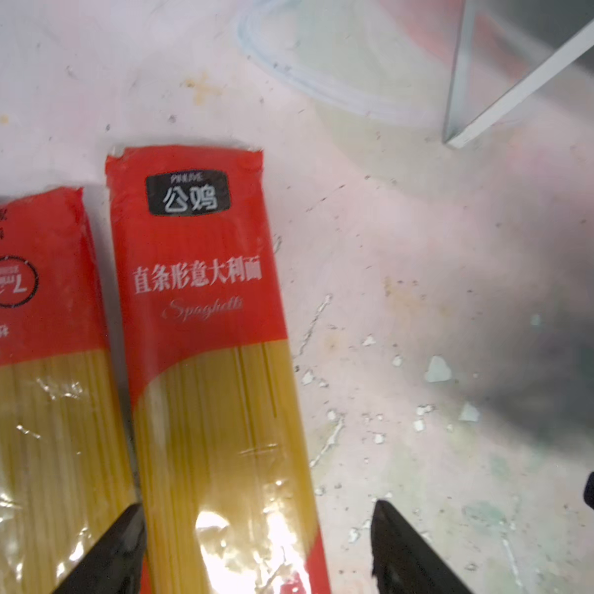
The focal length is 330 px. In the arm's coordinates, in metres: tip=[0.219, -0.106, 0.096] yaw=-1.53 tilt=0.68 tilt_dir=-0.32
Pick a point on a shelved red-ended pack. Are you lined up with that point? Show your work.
Shelved red-ended pack: pixel (234, 537)
Going straight down, the gripper lands at: (216, 466)
Offset right in the picture ≈ 0.008 m
Offset up in the picture ≈ -0.028 m
Picture right, in the arm's axes = (cos(yaw), sin(yaw)) = (cos(-1.53), sin(-1.53)) = (0.041, -0.999)
Picture up, in the arm's axes = (-sin(yaw), cos(yaw)) = (0.999, 0.041)
Move = offset right * picture right + offset up * picture up = 0.008 * (0.041, -0.999) + (-0.028) * (0.999, 0.041) = (-0.028, -0.009) m
Goal = tip + move = (0.219, -0.106) + (-0.028, -0.009) = (0.191, -0.115) m
Length of the move = sqrt((-0.028)^2 + (-0.009)^2) = 0.029 m
Lined up (within 0.02 m)? 0.029 >= 0.02, so no
